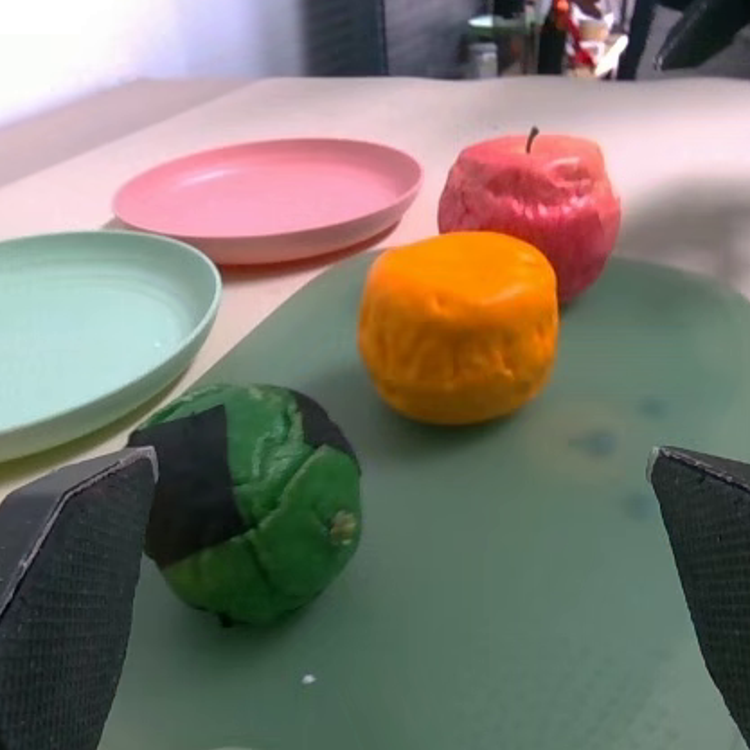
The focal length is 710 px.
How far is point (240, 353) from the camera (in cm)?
30.8
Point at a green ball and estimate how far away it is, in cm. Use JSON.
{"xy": [250, 502], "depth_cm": 15.6}
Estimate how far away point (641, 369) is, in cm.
27.5
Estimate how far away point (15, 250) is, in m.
0.383
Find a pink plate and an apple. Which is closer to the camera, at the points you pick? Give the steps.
Pink plate: at (267, 193), depth ≈ 47.9 cm
Apple: at (531, 207), depth ≈ 27.7 cm
Compare the depths: 27.7 < 47.9
Closer to the camera: apple
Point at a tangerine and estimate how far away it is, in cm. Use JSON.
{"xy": [457, 324], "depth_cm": 21.4}
